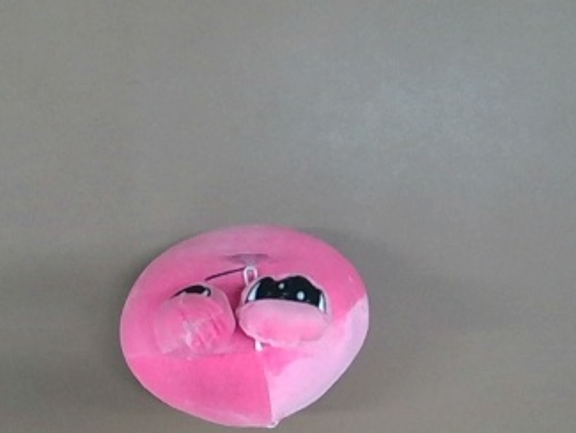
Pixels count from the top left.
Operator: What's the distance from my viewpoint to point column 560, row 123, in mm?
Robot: It's roughly 578mm from the lens.
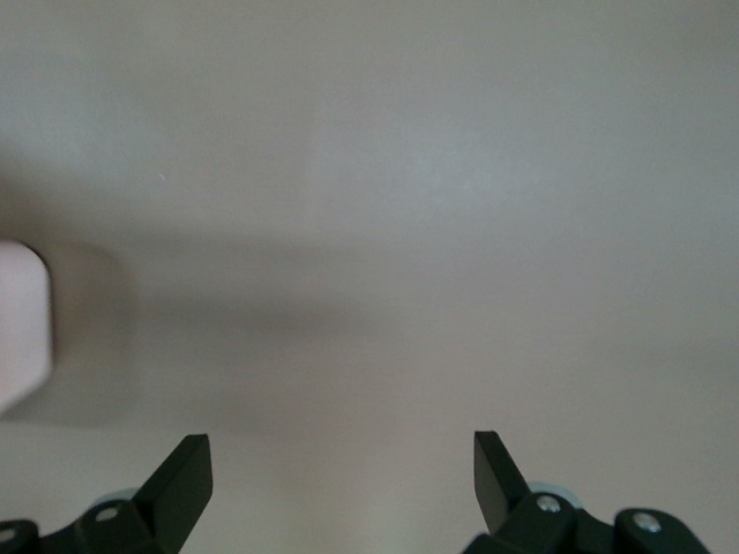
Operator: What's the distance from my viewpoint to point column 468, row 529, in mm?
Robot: It's roughly 631mm from the lens.
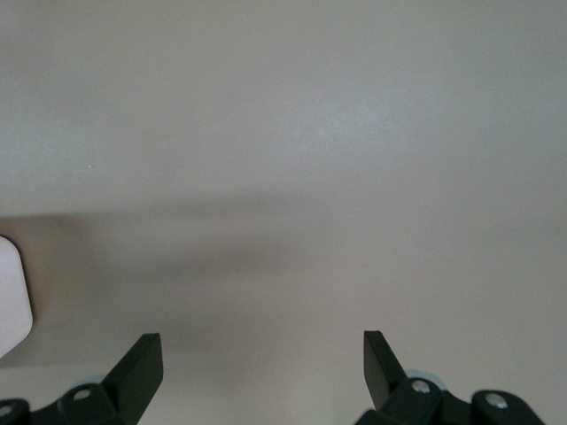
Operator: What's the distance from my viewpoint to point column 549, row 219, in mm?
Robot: It's roughly 555mm from the lens.
